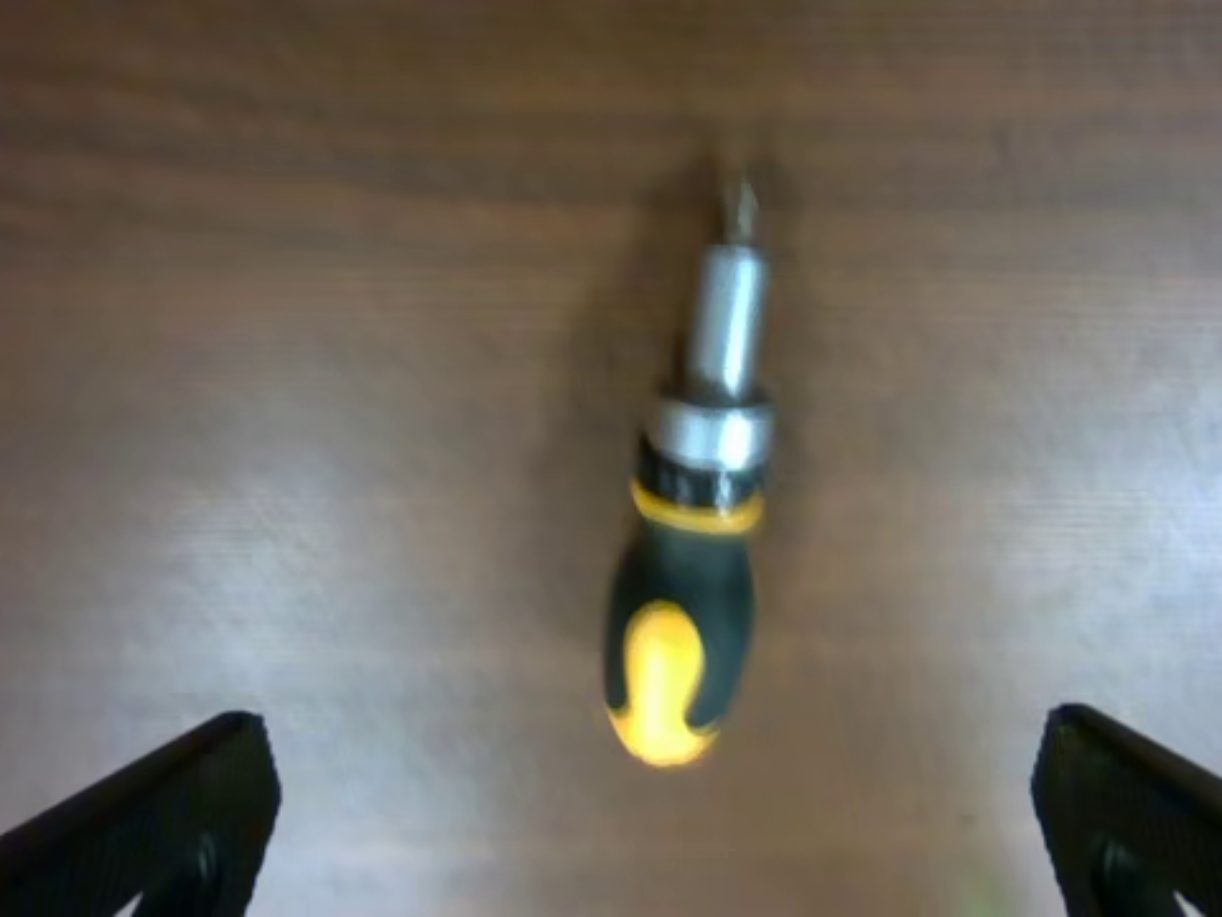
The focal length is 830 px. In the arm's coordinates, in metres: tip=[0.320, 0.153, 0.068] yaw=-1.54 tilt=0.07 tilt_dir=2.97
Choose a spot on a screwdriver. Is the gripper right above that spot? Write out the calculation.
Screwdriver: pixel (686, 589)
Spot straight below the gripper: (661, 487)
Error right in the image ≈ 0.004 m
Error up in the image ≈ -0.020 m
Image right, in the arm's axes = (cos(yaw), sin(yaw)) = (cos(-1.54), sin(-1.54)) = (0.031, -1.000)
Image up, in the arm's axes = (-sin(yaw), cos(yaw)) = (1.000, 0.031)
Move = error right * image right + error up * image up = 0.004 * (0.031, -1.000) + (-0.020) * (1.000, 0.031) = (-0.020, -0.005) m
New position = tip + move = (0.320, 0.153) + (-0.020, -0.005) = (0.300, 0.148) m
Length of the move = sqrt((-0.020)^2 + (-0.005)^2) = 0.021 m
Lined up (within 0.02 m)? 0.021 >= 0.02, so no
